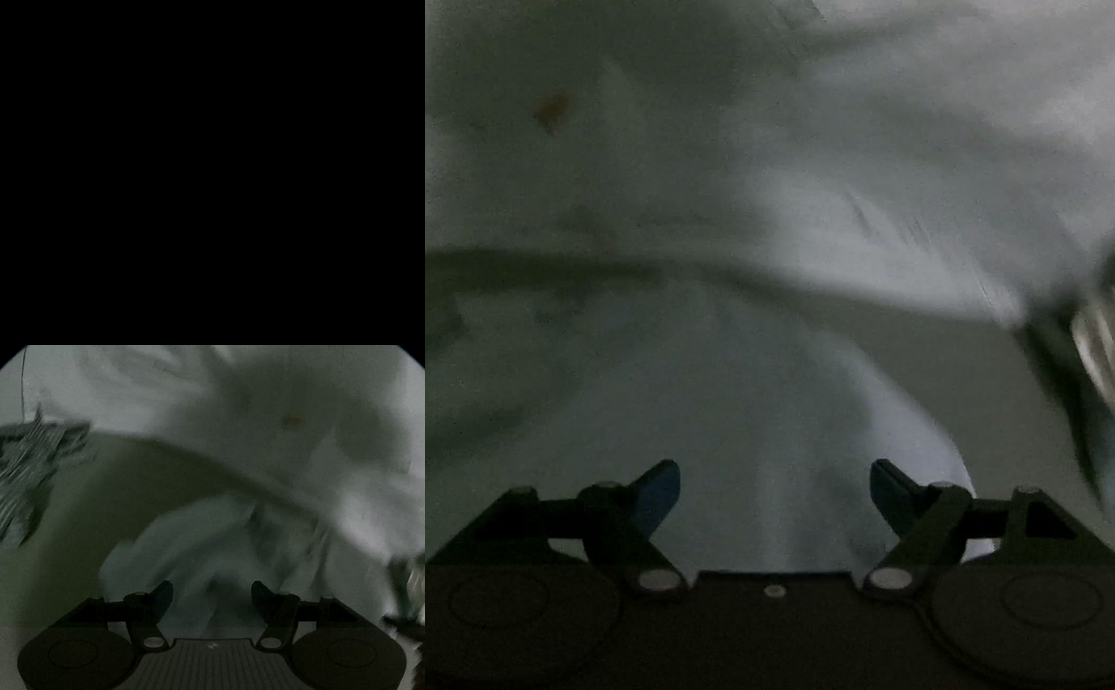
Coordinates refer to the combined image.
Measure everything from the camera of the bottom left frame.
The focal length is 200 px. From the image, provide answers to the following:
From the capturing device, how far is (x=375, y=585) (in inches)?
16.46

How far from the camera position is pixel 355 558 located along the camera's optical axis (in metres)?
0.425

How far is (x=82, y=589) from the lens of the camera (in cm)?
19.0

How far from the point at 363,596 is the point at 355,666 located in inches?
18.35

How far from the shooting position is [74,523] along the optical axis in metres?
0.235

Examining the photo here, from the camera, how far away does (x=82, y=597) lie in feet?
0.602

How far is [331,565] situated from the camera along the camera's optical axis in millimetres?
377

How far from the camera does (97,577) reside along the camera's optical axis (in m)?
0.207

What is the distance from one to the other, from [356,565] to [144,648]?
1.783 feet

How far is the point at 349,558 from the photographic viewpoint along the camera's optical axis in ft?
1.375

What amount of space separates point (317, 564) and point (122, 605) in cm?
36.9

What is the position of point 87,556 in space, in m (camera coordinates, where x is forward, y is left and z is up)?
(0.218, 0.178, -0.032)

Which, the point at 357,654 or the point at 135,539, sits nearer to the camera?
the point at 357,654

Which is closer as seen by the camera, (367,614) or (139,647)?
(139,647)

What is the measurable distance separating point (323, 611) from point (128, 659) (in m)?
0.085

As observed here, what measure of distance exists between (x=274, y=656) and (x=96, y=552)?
25.5 centimetres

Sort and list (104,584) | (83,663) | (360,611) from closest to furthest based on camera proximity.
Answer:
(83,663) < (104,584) < (360,611)

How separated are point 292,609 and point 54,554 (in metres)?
0.285

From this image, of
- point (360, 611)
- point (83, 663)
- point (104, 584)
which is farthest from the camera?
point (360, 611)

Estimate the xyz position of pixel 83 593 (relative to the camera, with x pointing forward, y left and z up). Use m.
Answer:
(0.187, 0.167, -0.074)

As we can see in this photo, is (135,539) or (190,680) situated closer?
(190,680)

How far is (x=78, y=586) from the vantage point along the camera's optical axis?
0.190m

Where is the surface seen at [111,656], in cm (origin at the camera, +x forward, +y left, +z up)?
(4.5, 3.4, -3.9)
